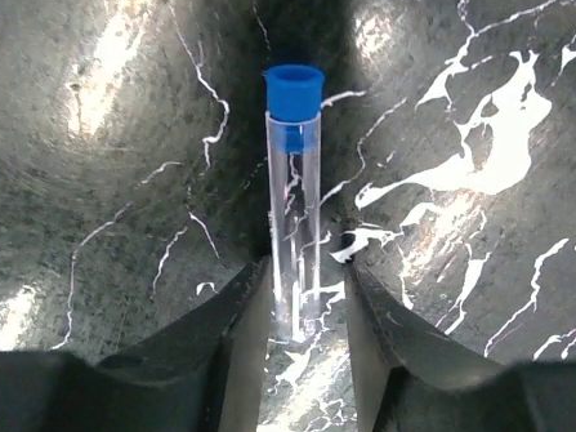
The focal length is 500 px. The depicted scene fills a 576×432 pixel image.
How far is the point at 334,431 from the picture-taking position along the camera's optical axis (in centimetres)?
19.8

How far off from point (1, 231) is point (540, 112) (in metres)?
0.149

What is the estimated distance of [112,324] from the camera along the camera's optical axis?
0.162 m

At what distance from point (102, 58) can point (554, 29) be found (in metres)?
0.107

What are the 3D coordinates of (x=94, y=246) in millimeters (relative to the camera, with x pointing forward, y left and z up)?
(145, 55, -9)

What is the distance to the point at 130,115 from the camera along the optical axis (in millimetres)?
124

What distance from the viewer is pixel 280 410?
190 mm

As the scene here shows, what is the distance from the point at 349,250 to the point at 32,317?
10.0cm

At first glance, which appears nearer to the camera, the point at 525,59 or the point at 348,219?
the point at 525,59

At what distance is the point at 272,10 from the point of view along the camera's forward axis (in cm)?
11.2

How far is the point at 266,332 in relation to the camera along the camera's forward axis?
15.3cm

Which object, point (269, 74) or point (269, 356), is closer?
point (269, 74)

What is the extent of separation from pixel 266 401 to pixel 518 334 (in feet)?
0.308

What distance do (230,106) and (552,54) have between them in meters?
0.080

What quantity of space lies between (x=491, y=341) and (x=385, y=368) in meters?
0.116

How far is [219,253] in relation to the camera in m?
0.148

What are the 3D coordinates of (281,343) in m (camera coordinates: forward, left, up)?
(0.170, 0.002, -0.043)

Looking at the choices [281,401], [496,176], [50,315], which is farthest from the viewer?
[281,401]

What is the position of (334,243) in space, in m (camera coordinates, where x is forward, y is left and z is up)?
(0.148, -0.014, -0.008)

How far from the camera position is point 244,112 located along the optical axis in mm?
125

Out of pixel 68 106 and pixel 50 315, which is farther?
pixel 50 315

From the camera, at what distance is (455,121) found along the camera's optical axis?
12.8 centimetres

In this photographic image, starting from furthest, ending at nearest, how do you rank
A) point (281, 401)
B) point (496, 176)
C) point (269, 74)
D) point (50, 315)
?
point (281, 401) → point (50, 315) → point (496, 176) → point (269, 74)
